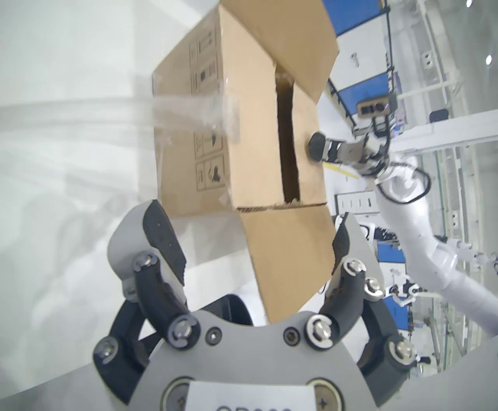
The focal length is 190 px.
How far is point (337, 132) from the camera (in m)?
3.832
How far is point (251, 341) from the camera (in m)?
0.058
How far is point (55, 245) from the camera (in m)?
0.188
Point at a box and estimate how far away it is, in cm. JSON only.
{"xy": [270, 56], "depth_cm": 27.1}
